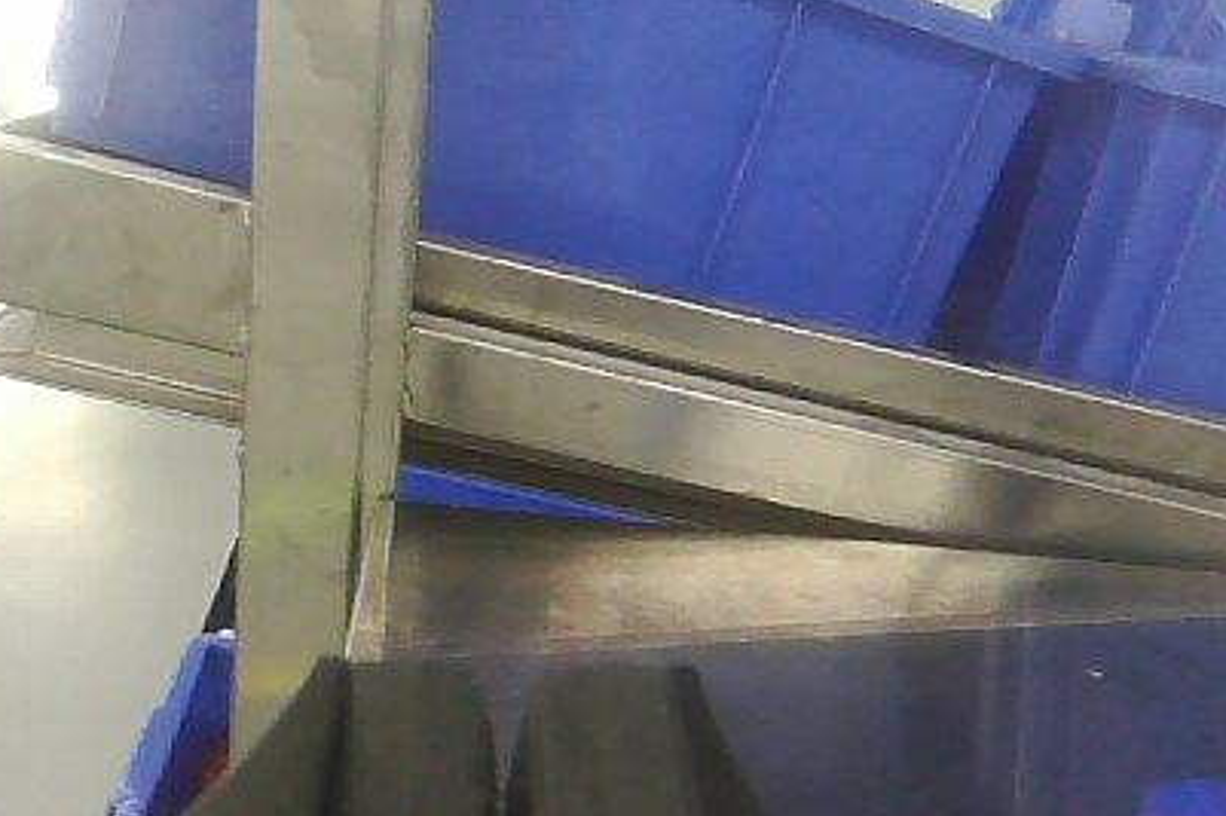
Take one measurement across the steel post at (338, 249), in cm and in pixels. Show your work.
Real span ≈ 6.4 cm
Opposite edges: (250, 244), (415, 254)
Apparent span = √((415 − 250)² + (254 − 244)²) = 165 px
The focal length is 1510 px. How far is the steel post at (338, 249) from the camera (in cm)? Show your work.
Distance = focal length × real span / apparent span = 1510 × 6.4 / 165 = 58.6 cm
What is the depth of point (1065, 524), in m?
0.650
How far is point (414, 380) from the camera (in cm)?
60.8
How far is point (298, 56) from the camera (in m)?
0.567
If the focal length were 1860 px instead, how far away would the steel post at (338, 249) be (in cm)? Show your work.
Distance = focal length × real span / apparent span = 1860 × 6.4 / 165 = 72.1 cm
